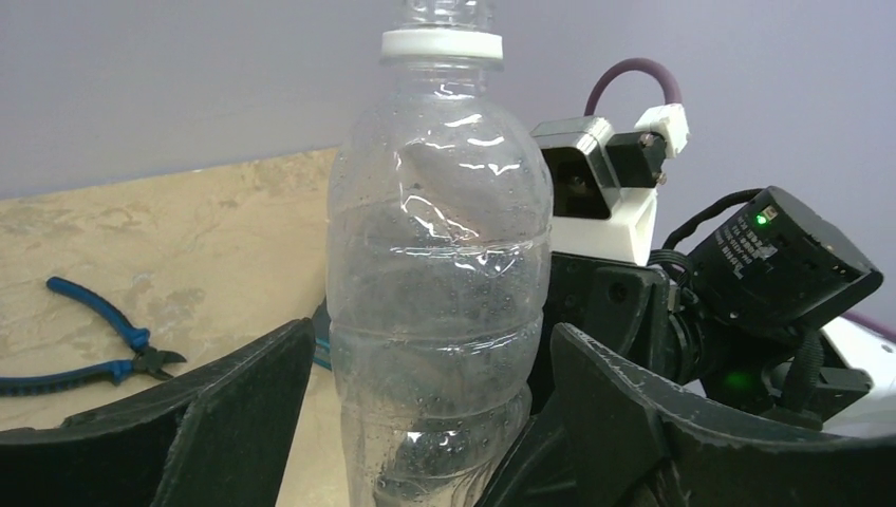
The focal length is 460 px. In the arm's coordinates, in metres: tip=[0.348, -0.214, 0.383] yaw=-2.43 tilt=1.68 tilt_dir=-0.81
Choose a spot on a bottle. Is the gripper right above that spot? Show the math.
Bottle: at (440, 206)
Going straight down, the gripper lands at: (431, 330)
Error right in the image ≈ -0.022 m
Error up in the image ≈ -0.005 m, ignoring height (the point only appears above the landing spot because of the viewpoint)
Image right, in the arm's axes = (cos(yaw), sin(yaw)) = (cos(-2.43), sin(-2.43)) = (-0.757, -0.653)
Image up, in the arm's axes = (-sin(yaw), cos(yaw)) = (0.653, -0.757)
Move = error right × image right + error up × image up = -0.022 × (-0.757, -0.653) + (-0.005) × (0.653, -0.757) = (0.013, 0.018) m
Goal = tip + move = (0.348, -0.214) + (0.013, 0.018) = (0.361, -0.196) m
Length of the move = √(0.013² + 0.018²) = 0.022 m
Lined up (within 0.02 m)? 0.022 ≥ 0.02, so no
